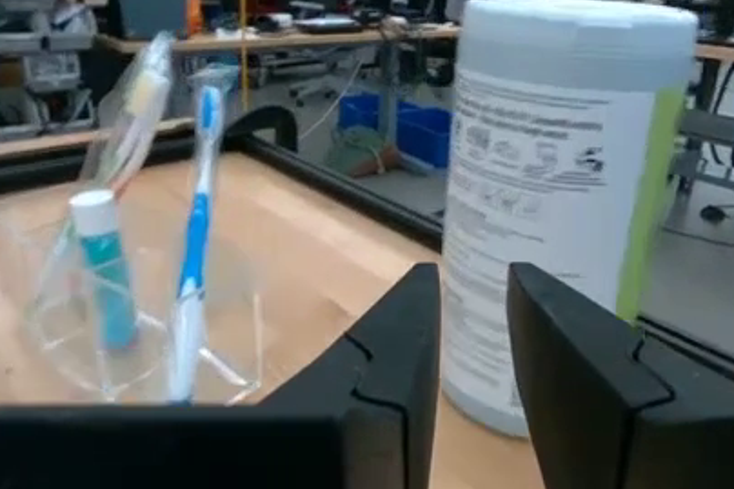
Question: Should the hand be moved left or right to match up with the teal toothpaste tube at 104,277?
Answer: Left.

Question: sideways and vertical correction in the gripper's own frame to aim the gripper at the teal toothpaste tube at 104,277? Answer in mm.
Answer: Left 184 mm, down 108 mm.

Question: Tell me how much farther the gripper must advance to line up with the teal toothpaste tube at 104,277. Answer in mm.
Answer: 192 mm.

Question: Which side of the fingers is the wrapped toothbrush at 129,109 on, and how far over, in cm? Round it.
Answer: Left 17 cm.

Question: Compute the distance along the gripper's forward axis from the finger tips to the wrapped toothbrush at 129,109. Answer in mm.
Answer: 228 mm.

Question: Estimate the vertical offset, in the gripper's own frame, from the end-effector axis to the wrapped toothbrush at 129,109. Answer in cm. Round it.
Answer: Down 2 cm.

